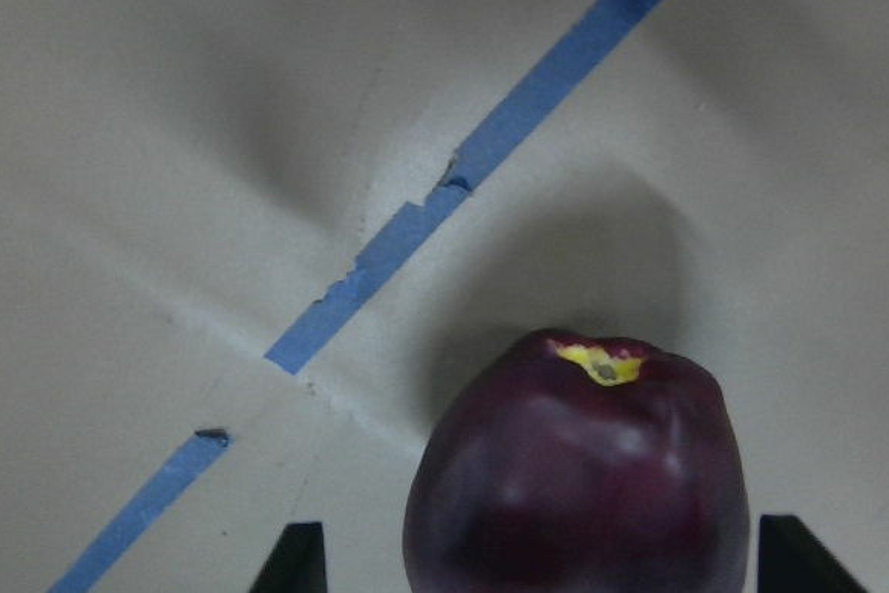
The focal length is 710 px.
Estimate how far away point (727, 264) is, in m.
0.180
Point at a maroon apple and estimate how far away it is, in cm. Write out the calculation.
Pixel: (578, 515)
Edges: (413, 487), (744, 487)
Apparent size = 744 - 413 = 331 px
Physical size ≈ 7.2 cm
Depth = focal length · physical size / apparent size = 710 · 7.2 / 331 = 15.4 cm
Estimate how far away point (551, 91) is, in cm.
15.4
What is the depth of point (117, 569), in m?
0.223
